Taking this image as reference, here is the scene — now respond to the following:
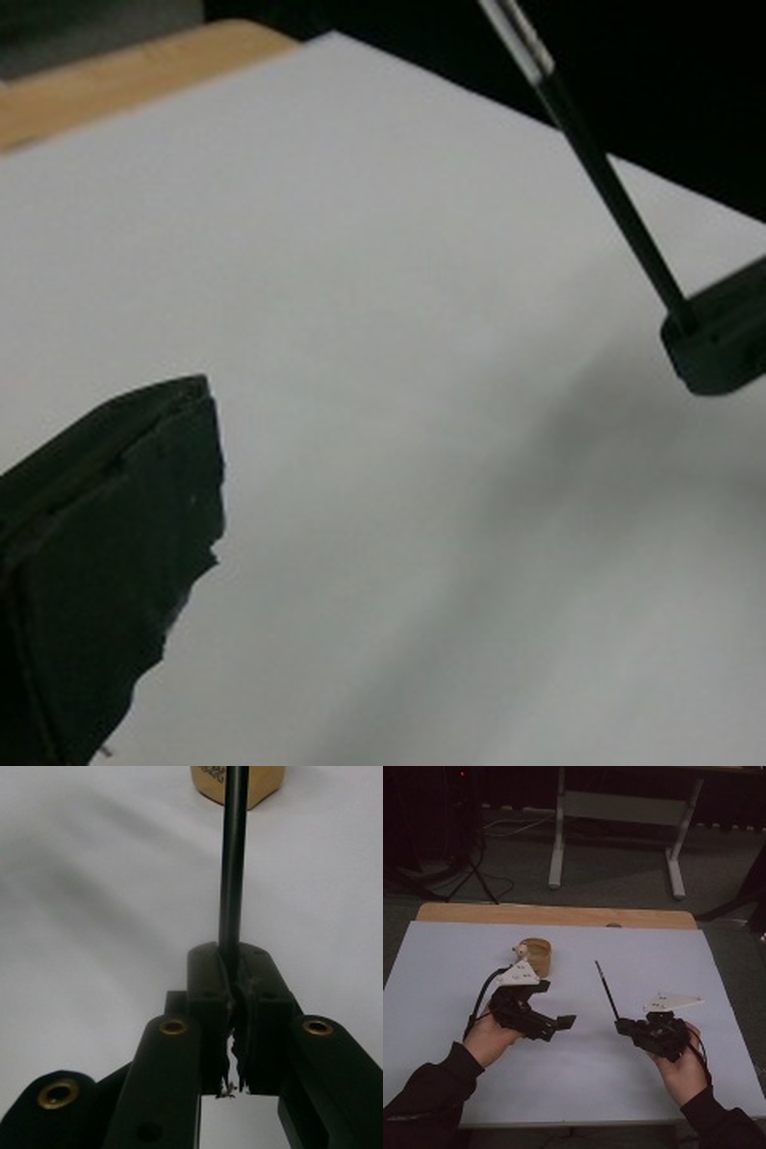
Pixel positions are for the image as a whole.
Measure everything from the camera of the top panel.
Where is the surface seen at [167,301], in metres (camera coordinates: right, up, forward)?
(-0.096, 0.037, 0.333)

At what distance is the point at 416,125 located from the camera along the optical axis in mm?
475

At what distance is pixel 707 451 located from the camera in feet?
0.988

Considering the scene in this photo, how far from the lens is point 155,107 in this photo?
451mm

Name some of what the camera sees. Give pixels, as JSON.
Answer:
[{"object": "stick", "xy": [591, 151]}]

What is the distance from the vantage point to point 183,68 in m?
0.532

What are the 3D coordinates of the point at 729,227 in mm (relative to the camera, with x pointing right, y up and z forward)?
(229, 103, 430)

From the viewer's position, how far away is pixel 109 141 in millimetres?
419

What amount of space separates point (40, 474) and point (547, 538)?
0.222 metres

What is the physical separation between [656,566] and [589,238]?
219 mm

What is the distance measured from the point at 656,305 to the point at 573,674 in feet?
0.720

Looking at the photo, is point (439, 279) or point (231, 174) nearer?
point (439, 279)

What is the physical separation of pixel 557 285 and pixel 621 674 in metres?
0.211

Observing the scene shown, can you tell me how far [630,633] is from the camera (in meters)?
0.239

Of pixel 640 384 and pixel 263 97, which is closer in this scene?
pixel 640 384

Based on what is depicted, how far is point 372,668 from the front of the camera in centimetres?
22.6

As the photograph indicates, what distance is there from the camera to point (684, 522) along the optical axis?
0.900ft
